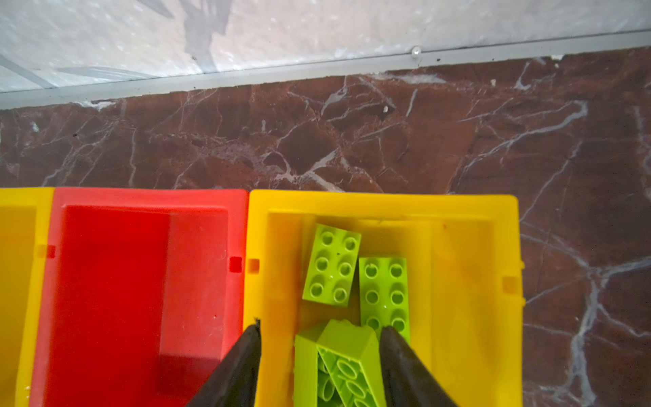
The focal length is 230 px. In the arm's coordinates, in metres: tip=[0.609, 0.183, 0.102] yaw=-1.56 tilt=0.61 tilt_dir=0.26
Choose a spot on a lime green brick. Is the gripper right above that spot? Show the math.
Lime green brick: pixel (347, 344)
Spot straight below the gripper: (331, 303)
Gap right in the picture ~ 0.010 m
Gap up in the picture ~ -0.020 m
Picture right, in the arm's axes = (cos(yaw), sin(yaw)) = (cos(-1.56), sin(-1.56)) = (0.011, -1.000)
Picture up, in the arm's axes = (-sin(yaw), cos(yaw)) = (1.000, 0.011)
Move = gap right * picture right + gap up * picture up = 0.010 * (0.011, -1.000) + (-0.020) * (1.000, 0.011) = (-0.020, -0.010) m
Target = tip + move = (0.609, 0.183) + (-0.020, -0.010) = (0.589, 0.173) m
Distance to move = sqrt((-0.020)**2 + (-0.010)**2) = 0.022 m
Lined up (within 0.02 m)? 0.022 >= 0.02, so no
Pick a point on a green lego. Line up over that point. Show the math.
Green lego: pixel (335, 246)
Spot straight below the gripper: (331, 303)
Gap right in the picture ~ 0.003 m
Gap up in the picture ~ 0.032 m
Picture right, in the arm's axes = (cos(yaw), sin(yaw)) = (cos(-1.56), sin(-1.56)) = (0.011, -1.000)
Picture up, in the arm's axes = (-sin(yaw), cos(yaw)) = (1.000, 0.011)
Move = gap right * picture right + gap up * picture up = 0.003 * (0.011, -1.000) + 0.032 * (1.000, 0.011) = (0.032, -0.003) m
Target = tip + move = (0.609, 0.183) + (0.032, -0.003) = (0.641, 0.180) m
Distance to move = sqrt(0.032**2 + (-0.003)**2) = 0.032 m
Lined up before moving (within 0.02 m)? 0.032 >= 0.02, so no
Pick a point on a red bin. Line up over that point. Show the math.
Red bin: pixel (141, 320)
Spot straight below the gripper: (331, 303)
Gap right in the picture ~ -0.151 m
Gap up in the picture ~ -0.023 m
Picture right, in the arm's axes = (cos(yaw), sin(yaw)) = (cos(-1.56), sin(-1.56)) = (0.011, -1.000)
Picture up, in the arm's axes = (-sin(yaw), cos(yaw)) = (1.000, 0.011)
Move = gap right * picture right + gap up * picture up = -0.151 * (0.011, -1.000) + (-0.023) * (1.000, 0.011) = (-0.025, 0.151) m
Target = tip + move = (0.609, 0.183) + (-0.025, 0.151) = (0.584, 0.334) m
Distance to move = sqrt((-0.025)**2 + 0.151**2) = 0.153 m
Lined up before moving (within 0.02 m)? 0.153 >= 0.02, so no
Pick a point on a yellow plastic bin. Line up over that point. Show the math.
Yellow plastic bin: pixel (469, 359)
Spot straight below the gripper: (331, 303)
Gap right in the picture ~ 0.071 m
Gap up in the picture ~ -0.018 m
Picture right, in the arm's axes = (cos(yaw), sin(yaw)) = (cos(-1.56), sin(-1.56)) = (0.011, -1.000)
Picture up, in the arm's axes = (-sin(yaw), cos(yaw)) = (1.000, 0.011)
Move = gap right * picture right + gap up * picture up = 0.071 * (0.011, -1.000) + (-0.018) * (1.000, 0.011) = (-0.017, -0.071) m
Target = tip + move = (0.609, 0.183) + (-0.017, -0.071) = (0.592, 0.112) m
Distance to move = sqrt((-0.017)**2 + (-0.071)**2) = 0.073 m
Lined up before moving (within 0.02 m)? 0.073 >= 0.02, so no
